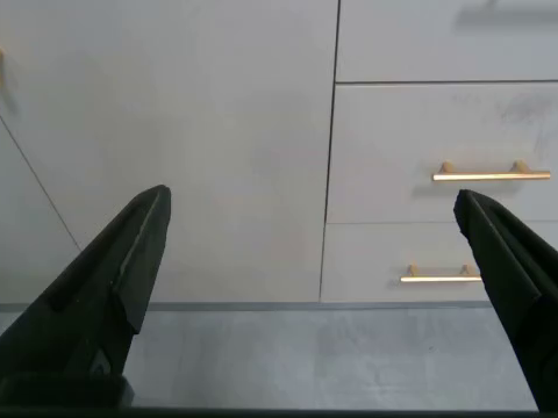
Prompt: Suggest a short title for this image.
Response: Gripper facing pale cabinets

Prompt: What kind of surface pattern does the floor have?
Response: It has a mottled, cloudy look with lighter and darker patches.

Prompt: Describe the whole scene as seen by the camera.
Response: The camera faces a run of pale, flat-fronted cabinets, with a large plain panel in the middle and stacked drawers with gold bar handles on the right. A grey floor runs along the bottom of the view. Two dark gripper fingers reach in from the left and right edges, with nothing held between them.

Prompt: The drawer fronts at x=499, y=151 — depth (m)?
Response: approx. 0.505 meters

